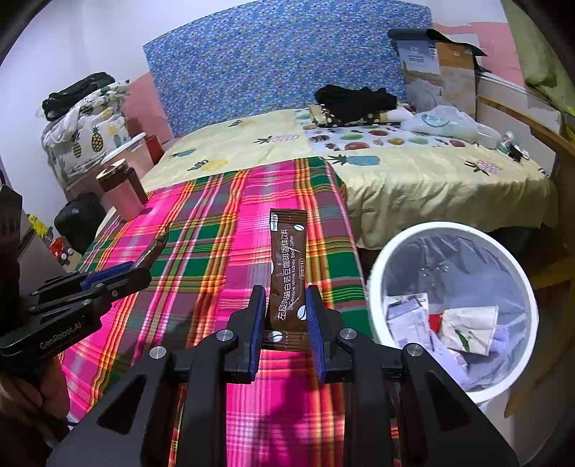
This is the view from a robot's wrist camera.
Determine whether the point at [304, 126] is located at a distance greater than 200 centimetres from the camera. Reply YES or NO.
NO.
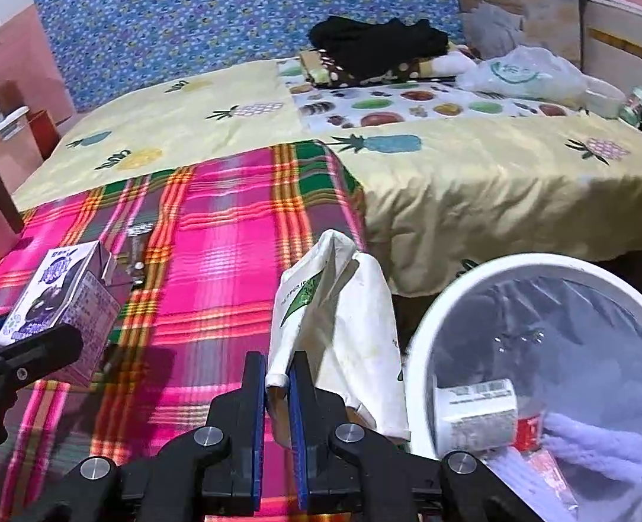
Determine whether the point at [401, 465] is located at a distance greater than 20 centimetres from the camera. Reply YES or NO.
NO.
